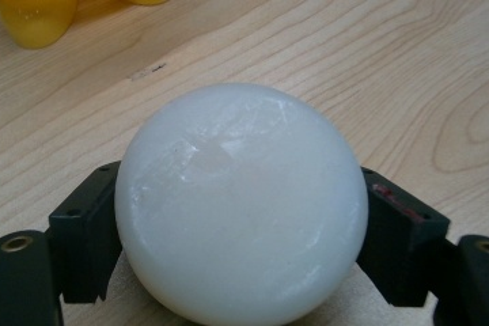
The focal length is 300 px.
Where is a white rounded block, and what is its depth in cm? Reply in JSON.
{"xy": [243, 207], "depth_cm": 6.8}
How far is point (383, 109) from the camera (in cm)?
12.6
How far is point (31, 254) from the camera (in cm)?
6.1
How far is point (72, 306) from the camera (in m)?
0.083
